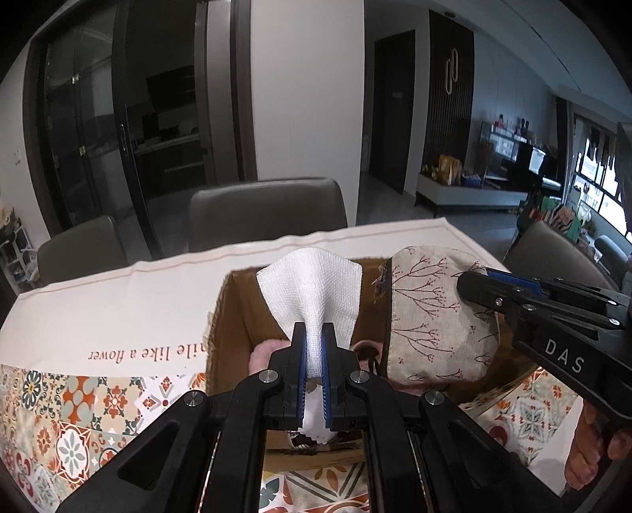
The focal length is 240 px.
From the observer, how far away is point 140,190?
110.8cm

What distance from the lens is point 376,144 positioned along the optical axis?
9.873 feet

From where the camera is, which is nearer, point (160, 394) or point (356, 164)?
point (160, 394)

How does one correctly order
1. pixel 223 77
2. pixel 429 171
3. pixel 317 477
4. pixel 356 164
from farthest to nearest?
pixel 429 171 > pixel 356 164 > pixel 223 77 > pixel 317 477

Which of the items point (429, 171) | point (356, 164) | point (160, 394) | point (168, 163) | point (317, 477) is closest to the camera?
point (317, 477)

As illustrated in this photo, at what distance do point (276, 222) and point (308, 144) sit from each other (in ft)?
2.713

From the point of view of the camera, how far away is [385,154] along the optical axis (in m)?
2.876

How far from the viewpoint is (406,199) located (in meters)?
2.590

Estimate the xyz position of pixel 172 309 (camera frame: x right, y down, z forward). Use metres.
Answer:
(-0.238, 0.070, 0.357)

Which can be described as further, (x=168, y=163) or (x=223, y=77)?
(x=168, y=163)

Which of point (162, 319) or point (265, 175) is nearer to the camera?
point (162, 319)

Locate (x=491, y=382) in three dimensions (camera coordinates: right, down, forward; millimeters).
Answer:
(169, 108, 164)

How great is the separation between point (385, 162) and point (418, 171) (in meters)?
0.757

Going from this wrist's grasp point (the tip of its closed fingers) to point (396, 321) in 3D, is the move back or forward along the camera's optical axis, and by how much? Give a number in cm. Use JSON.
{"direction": "forward", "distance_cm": 2.7}

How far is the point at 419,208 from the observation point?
2.413 m

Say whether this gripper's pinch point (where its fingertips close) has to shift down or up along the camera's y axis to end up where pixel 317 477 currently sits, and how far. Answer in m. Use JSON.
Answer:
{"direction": "down", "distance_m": 0.176}

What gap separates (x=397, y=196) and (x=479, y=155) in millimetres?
1160

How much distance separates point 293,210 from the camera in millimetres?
539

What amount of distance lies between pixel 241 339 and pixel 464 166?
10.049 ft

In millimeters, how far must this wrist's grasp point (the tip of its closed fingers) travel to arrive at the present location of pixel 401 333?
66

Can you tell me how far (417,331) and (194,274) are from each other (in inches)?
16.35

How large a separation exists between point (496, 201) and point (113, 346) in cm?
326.6

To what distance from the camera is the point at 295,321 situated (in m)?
0.132

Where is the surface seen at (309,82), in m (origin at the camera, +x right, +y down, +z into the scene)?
(-0.020, -0.919, 0.945)

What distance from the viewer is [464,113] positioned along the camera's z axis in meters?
1.862

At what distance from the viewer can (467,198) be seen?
81.67 inches

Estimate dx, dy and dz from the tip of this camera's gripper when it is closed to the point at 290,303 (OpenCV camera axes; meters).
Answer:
(-0.013, -0.015, 0.007)
